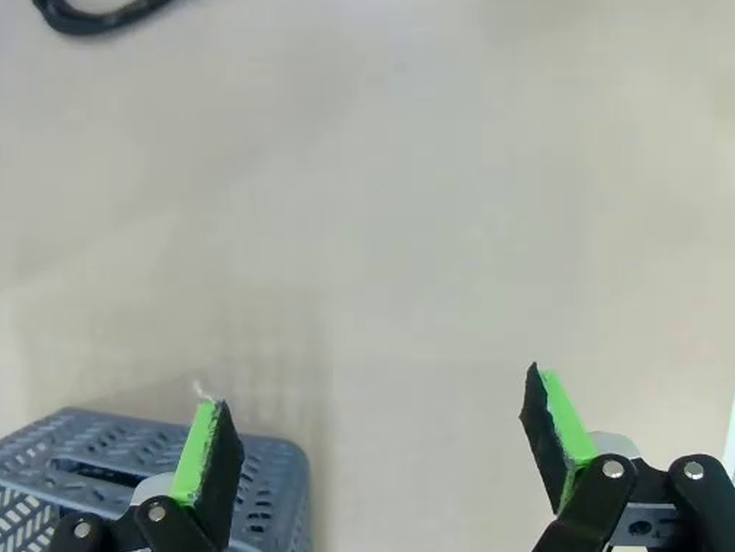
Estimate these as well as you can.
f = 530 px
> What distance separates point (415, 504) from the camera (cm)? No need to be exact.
33
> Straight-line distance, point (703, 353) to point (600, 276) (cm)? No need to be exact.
10
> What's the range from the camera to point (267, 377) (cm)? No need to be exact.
33
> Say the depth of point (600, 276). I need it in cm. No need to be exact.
30
